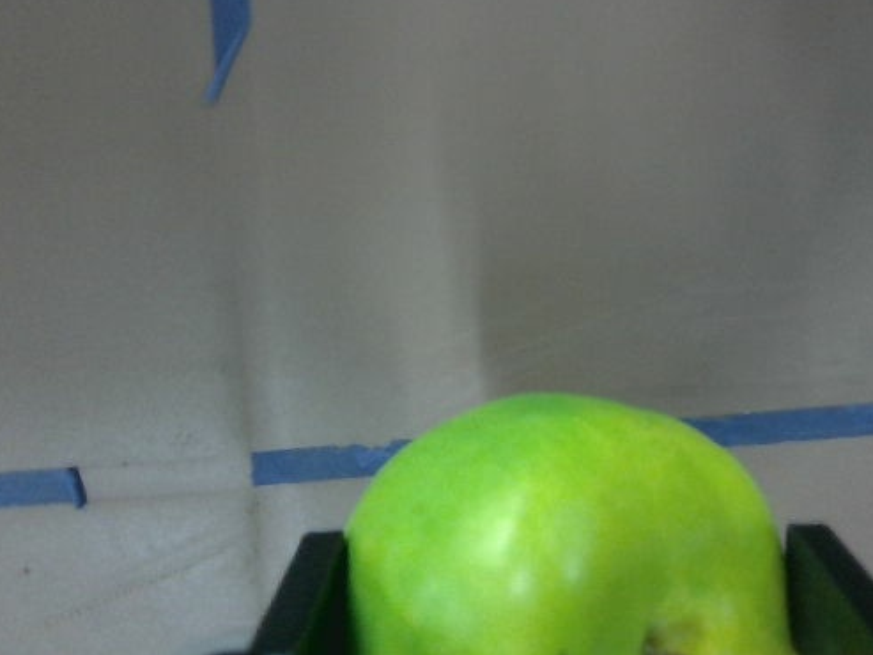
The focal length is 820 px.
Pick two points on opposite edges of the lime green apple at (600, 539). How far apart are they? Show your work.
Real size ~ 7.6 cm
Edges: (349, 539), (778, 539)
Apparent size = 778 - 349 = 429 px
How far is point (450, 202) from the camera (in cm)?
22.1
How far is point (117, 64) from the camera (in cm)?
21.0
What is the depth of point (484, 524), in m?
0.129
